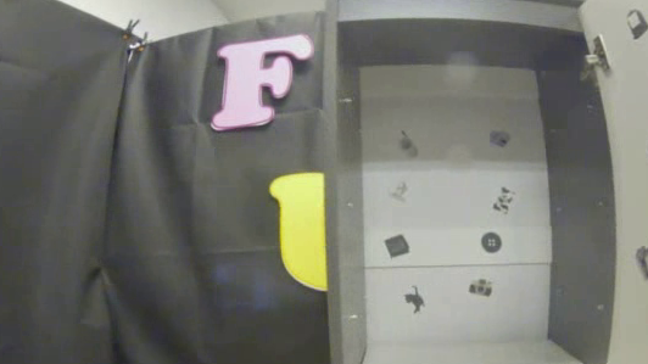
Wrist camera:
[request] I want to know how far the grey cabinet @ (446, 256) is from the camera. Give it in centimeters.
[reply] I'd say 70.3 centimeters.
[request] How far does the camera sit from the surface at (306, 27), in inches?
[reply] The surface at (306, 27) sits about 44.5 inches away.
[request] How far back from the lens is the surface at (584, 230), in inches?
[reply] Depth: 20.1 inches.
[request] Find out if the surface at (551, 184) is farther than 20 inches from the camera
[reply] yes
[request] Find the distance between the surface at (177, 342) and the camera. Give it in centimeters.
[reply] Roughly 92.9 centimeters.
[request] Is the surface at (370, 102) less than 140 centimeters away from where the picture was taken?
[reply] yes
